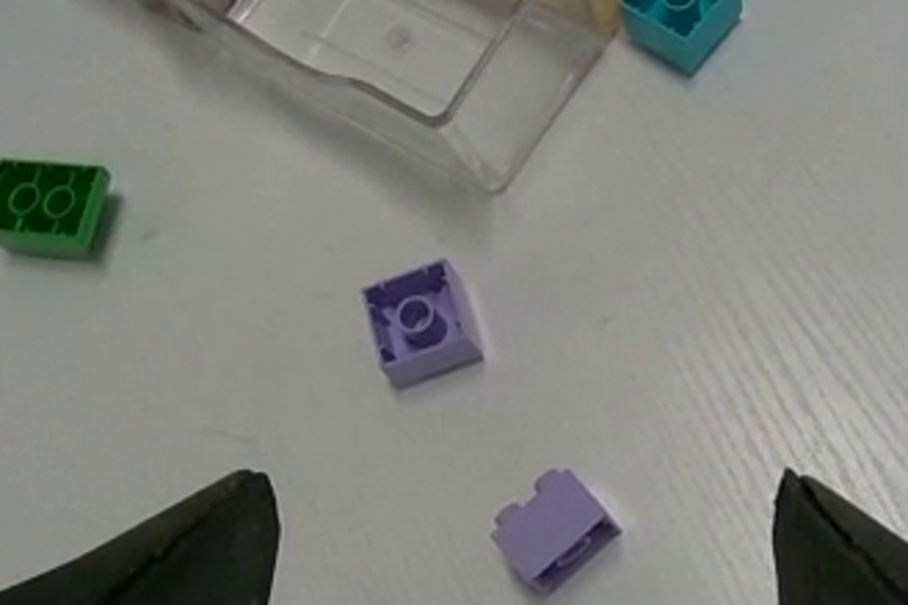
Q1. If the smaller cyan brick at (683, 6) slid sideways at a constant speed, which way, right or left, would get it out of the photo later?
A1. left

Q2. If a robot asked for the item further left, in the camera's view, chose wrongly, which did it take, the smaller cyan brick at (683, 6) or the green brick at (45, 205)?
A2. the smaller cyan brick

